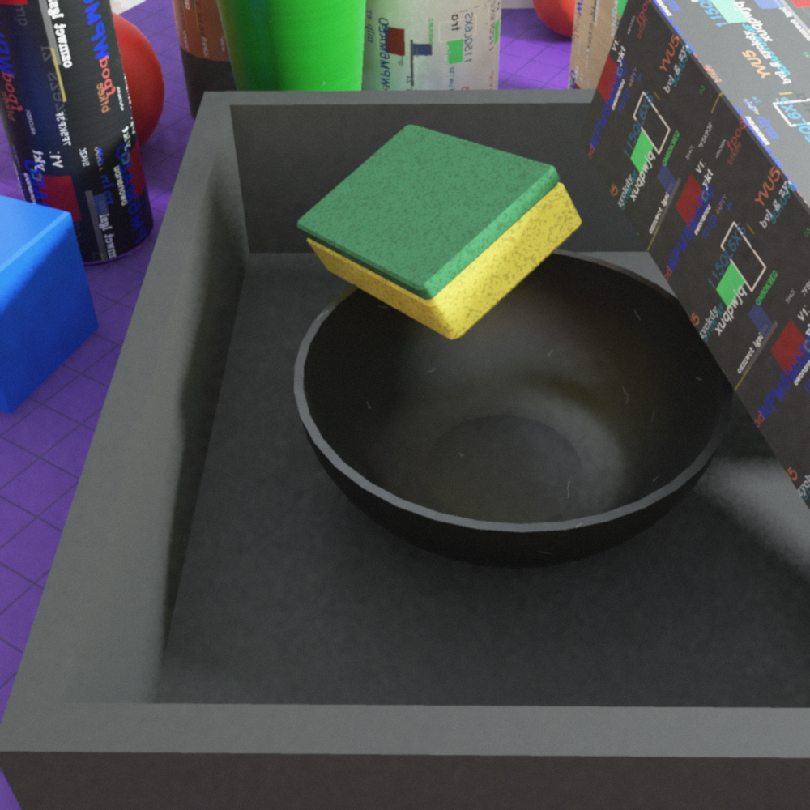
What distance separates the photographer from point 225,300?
0.441m

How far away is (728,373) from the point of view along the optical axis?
1.123 ft

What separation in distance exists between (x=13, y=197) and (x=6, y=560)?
9.24 inches

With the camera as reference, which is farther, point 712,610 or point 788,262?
point 712,610

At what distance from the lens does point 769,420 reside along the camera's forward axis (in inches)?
12.88

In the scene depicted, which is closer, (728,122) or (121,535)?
(121,535)

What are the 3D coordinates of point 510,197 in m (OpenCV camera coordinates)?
(0.032, -0.064, 0.341)

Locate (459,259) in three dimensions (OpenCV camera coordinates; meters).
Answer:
(0.016, -0.044, 0.334)

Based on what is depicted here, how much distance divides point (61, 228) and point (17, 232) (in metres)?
0.017

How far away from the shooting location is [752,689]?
1.077ft

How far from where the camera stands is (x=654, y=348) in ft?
1.294

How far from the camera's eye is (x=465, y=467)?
392 mm

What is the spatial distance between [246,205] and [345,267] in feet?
0.370

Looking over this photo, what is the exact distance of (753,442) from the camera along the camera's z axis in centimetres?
40.4

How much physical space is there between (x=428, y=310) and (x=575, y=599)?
0.103 meters

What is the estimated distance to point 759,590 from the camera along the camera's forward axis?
1.165 ft

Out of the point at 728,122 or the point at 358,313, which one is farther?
the point at 358,313
